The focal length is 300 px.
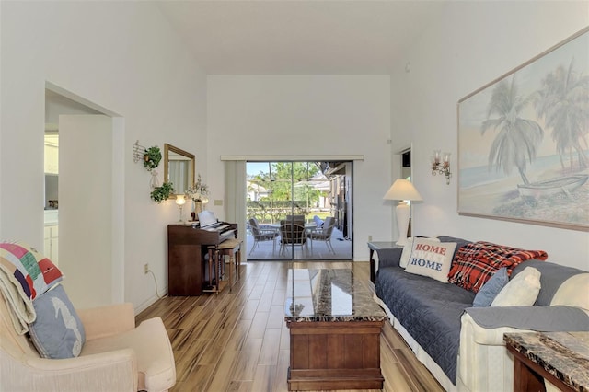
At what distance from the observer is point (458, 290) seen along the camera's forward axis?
2.57 meters

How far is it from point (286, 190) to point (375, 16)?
338cm

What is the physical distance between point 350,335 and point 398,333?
41.1 inches

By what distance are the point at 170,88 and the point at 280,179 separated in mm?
2673

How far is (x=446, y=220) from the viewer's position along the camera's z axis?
12.1ft

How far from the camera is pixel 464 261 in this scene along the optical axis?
274cm

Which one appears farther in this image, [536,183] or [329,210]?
[329,210]

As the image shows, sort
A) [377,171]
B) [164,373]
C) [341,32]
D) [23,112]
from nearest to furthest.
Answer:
[164,373] → [23,112] → [341,32] → [377,171]

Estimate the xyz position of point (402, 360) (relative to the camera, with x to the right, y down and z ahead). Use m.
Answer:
(0.84, 1.28, 2.37)

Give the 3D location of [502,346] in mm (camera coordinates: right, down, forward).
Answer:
(1072, 774, 1563)

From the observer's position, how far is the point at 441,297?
2.39 meters

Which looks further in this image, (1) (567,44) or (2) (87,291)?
(2) (87,291)

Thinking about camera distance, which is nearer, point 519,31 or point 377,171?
point 519,31

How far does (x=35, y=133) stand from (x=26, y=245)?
85 cm

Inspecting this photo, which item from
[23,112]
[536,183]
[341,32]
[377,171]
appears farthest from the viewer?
[377,171]

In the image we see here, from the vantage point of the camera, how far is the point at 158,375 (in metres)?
1.44

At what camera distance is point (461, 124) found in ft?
10.9

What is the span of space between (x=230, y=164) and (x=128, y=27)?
3.15 metres

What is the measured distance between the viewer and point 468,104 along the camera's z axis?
10.4 ft

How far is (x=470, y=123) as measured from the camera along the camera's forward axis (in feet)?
10.3

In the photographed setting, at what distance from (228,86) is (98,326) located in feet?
16.8

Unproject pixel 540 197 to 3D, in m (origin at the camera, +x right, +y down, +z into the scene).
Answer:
(1.81, 0.01, 2.24)

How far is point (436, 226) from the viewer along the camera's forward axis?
3.97 meters
